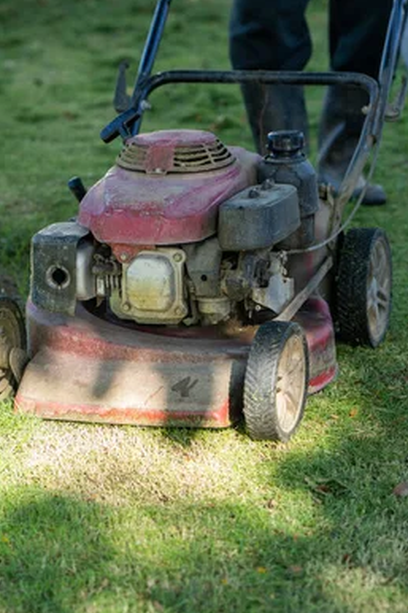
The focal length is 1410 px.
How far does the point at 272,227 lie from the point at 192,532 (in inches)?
25.2

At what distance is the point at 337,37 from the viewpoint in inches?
164

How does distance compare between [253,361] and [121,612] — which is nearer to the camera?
[121,612]

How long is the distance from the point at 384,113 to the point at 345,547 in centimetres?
129

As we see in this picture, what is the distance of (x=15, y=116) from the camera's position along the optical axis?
576cm

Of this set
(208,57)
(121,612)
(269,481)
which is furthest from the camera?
(208,57)

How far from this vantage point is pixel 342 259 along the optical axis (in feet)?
10.8

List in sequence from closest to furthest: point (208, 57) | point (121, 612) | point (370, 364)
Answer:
point (121, 612), point (370, 364), point (208, 57)

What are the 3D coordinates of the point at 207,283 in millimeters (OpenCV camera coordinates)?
(6, -46, 2817)

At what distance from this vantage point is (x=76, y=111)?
5797 mm

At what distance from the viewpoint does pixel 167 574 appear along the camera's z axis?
2368 millimetres

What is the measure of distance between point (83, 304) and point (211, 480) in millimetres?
552

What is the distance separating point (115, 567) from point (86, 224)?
766 mm

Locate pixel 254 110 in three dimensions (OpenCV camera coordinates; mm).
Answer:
(140, -540, 3893)

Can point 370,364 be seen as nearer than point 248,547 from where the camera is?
No

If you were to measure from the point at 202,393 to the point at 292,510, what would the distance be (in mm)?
352

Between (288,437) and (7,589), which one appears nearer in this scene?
(7,589)

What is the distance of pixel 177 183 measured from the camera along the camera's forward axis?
2.82 m

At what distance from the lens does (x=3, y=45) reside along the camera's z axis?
23.4ft

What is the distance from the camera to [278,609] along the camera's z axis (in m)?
2.25

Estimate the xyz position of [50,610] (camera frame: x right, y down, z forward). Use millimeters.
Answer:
(-247, 488, 2267)

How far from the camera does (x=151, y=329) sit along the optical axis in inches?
117

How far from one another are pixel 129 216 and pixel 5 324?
0.43 metres
